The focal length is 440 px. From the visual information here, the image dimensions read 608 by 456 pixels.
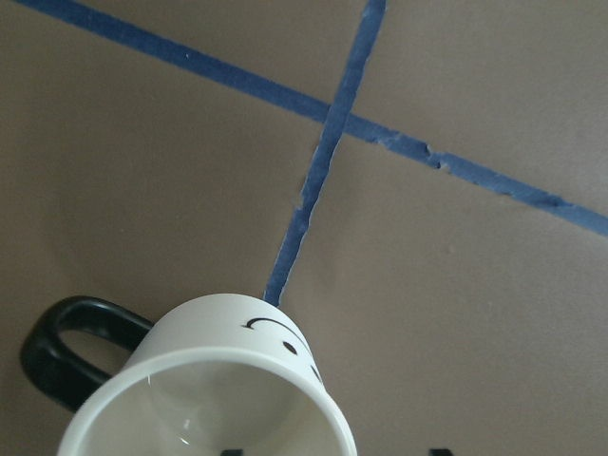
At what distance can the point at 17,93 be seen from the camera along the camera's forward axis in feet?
0.64

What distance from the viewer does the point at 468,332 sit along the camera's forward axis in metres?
0.24

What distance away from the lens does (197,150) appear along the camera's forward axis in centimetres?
20.8

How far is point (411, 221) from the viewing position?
225 mm

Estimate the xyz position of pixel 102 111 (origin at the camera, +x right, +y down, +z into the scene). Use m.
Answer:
(-0.092, -0.054, 0.201)

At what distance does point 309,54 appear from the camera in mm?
208

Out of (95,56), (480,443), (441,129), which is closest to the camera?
(95,56)

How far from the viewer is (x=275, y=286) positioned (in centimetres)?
22.1

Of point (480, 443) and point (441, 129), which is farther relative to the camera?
point (480, 443)

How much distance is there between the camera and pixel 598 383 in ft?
0.82

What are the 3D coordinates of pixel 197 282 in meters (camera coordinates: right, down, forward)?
(-0.052, 0.026, 0.216)

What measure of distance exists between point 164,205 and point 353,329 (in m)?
0.11

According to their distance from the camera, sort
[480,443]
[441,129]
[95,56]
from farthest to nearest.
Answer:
1. [480,443]
2. [441,129]
3. [95,56]

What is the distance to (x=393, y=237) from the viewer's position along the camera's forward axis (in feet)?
0.74

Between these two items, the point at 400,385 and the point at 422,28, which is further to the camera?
the point at 400,385

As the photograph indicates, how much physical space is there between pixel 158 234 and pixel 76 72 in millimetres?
81

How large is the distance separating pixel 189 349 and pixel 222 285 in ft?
0.21

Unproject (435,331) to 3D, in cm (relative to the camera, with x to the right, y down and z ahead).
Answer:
(7.0, 5.4, 23.4)

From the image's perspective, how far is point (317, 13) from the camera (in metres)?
0.21

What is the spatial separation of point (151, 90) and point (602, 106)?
0.23m

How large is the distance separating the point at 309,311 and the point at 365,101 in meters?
0.11

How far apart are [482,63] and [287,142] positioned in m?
0.10

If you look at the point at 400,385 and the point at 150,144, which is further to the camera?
the point at 400,385
